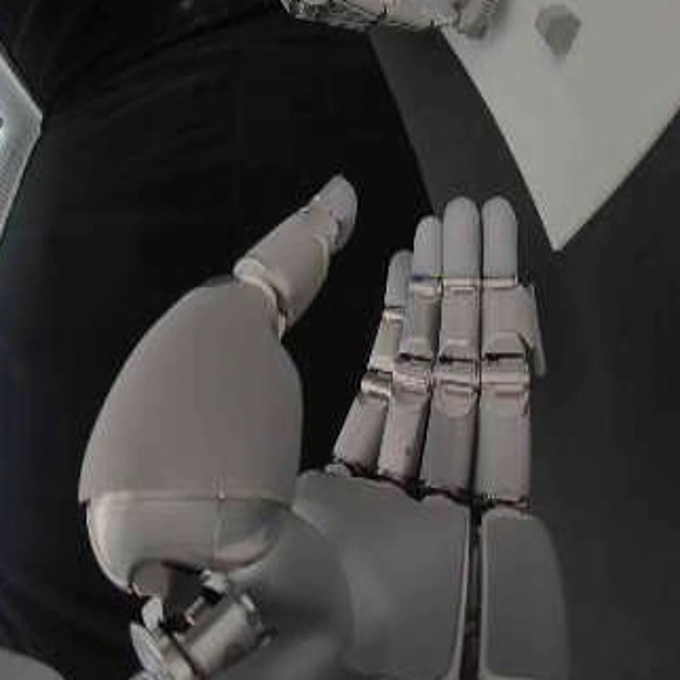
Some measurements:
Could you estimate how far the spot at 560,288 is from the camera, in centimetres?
Approx. 16.4 centimetres.

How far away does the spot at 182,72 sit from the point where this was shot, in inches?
Approx. 38.6 inches.

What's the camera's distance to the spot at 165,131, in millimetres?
Approx. 869 millimetres.

